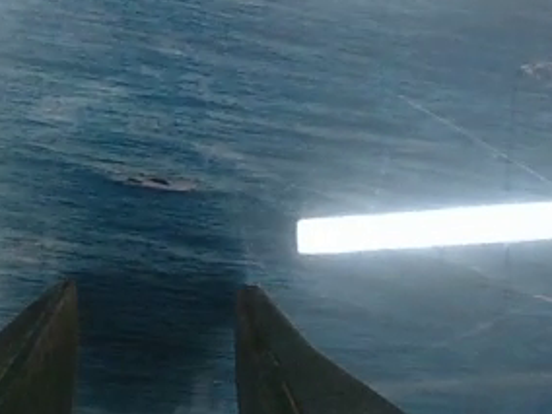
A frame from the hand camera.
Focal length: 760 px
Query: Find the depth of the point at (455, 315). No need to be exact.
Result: 165 mm
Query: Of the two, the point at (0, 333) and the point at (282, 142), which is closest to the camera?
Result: the point at (0, 333)
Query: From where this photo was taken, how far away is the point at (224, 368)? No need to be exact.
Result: 159 mm
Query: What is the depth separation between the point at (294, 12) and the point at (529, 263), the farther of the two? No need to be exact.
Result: 23 mm
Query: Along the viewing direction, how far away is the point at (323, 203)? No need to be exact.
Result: 152 mm
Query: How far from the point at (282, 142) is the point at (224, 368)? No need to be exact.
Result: 49 mm
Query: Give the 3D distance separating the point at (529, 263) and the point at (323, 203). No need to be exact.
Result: 46 mm
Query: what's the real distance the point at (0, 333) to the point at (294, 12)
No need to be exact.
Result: 77 mm
